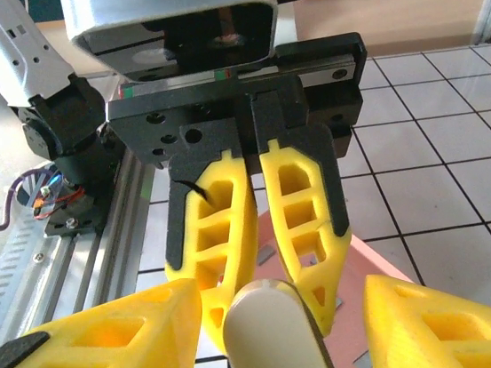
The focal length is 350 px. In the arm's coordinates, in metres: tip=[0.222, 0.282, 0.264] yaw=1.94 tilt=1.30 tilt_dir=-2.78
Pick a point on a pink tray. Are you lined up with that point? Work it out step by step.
Pink tray: pixel (345, 342)
Spot straight below the gripper: (280, 295)
Gap right in the picture ≈ 0.058 m
Gap up in the picture ≈ 0.083 m (as if seen from straight overhead; perspective puts the point's pixel below the landing spot)
Picture right, in the arm's axes = (cos(yaw), sin(yaw)) = (cos(1.94), sin(1.94)) = (-0.361, 0.933)
Picture up, in the arm's axes = (-sin(yaw), cos(yaw)) = (-0.933, -0.361)
Move = gap right × picture right + gap up × picture up = 0.058 × (-0.361, 0.933) + 0.083 × (-0.933, -0.361) = (-0.098, 0.024) m
Target = tip + move = (0.222, 0.282) + (-0.098, 0.024) = (0.124, 0.306) m
Distance to move = √((-0.098)² + 0.024²) = 0.101 m
Lined up (within 0.02 m)? 0.101 ≥ 0.02, so no
